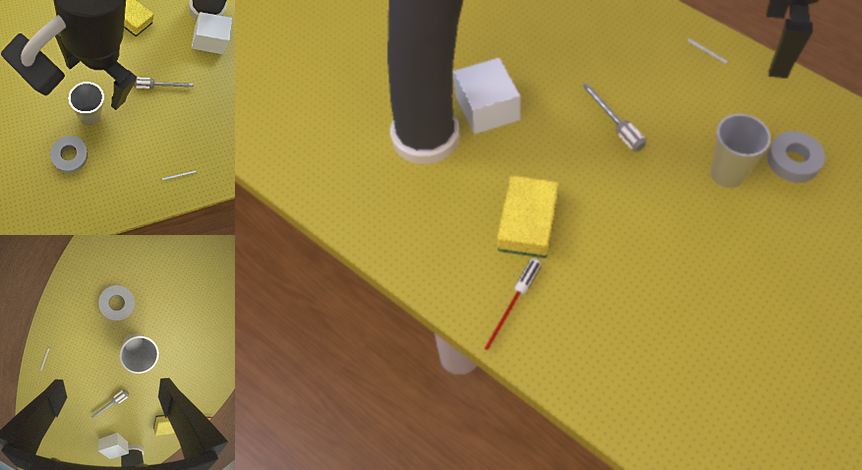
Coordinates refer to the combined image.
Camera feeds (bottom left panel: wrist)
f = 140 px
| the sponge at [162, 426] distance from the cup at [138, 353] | 9.0 inches |
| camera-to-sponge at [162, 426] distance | 13.8 inches |
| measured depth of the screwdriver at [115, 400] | 13.1 inches |
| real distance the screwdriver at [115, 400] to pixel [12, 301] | 50.3 inches |
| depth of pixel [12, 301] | 38.4 inches |
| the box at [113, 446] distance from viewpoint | 13.9 inches |
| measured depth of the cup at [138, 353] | 11.9 inches |
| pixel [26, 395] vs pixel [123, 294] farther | Pixel [26, 395] |
